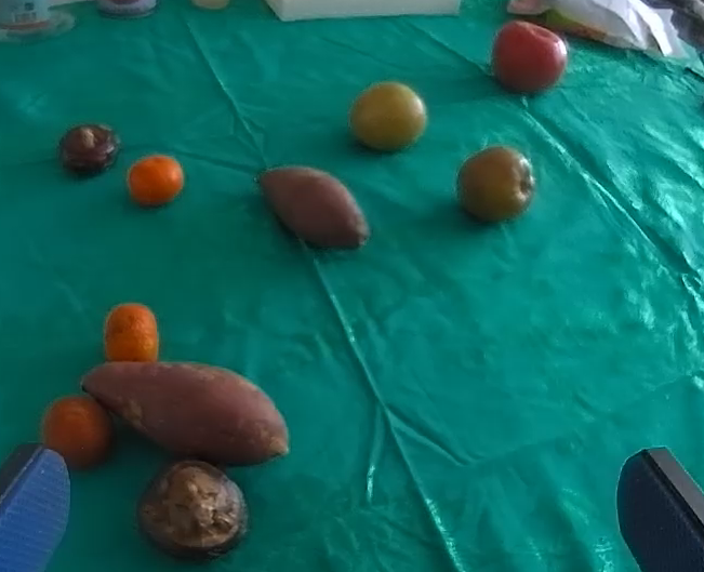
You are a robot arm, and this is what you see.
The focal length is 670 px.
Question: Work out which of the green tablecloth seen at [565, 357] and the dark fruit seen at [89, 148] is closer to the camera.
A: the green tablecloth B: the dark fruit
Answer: A

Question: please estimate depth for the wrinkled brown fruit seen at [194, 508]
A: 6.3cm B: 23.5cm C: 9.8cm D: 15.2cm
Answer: B

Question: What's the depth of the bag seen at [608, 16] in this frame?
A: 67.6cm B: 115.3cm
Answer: A

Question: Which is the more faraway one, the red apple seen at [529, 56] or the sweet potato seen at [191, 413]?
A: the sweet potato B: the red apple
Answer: B

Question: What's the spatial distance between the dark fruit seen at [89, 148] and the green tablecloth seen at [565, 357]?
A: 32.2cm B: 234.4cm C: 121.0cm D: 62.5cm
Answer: A

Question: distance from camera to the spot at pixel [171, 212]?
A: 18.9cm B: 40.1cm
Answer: B

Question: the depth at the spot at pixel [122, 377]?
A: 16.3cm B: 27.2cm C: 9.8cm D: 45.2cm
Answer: B

